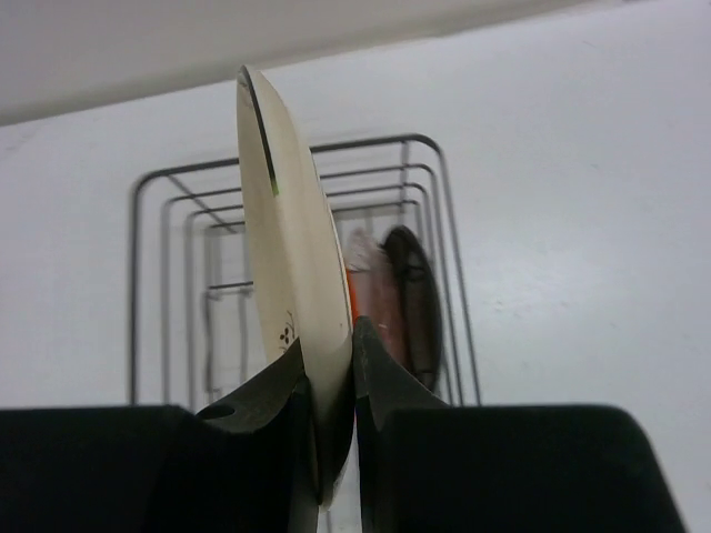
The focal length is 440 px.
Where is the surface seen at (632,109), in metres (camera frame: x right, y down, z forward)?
(0.272, -0.159, 0.430)

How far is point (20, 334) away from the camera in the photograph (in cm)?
45.8

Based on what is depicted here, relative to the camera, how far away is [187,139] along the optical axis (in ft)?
1.585

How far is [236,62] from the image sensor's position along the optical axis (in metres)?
0.484

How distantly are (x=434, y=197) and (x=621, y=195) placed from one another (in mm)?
176

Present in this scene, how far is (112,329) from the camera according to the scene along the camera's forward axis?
0.450m

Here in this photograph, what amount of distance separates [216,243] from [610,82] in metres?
0.433

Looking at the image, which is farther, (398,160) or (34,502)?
(398,160)

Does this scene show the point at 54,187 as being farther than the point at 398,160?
Yes

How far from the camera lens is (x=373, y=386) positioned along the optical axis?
0.282ft

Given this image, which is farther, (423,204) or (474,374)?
(423,204)

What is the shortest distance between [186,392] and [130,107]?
0.329 meters

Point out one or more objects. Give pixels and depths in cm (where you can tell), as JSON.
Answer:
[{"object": "orange plate", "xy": [351, 291]}, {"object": "cream plate", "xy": [292, 267], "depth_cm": 10.9}]

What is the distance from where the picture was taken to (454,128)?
0.448m

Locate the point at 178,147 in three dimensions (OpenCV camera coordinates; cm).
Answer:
(-19.8, -13.5, 48.2)

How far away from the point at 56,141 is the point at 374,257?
1.420 ft

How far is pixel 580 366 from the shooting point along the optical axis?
39.1 centimetres

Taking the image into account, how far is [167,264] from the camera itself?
0.457 m
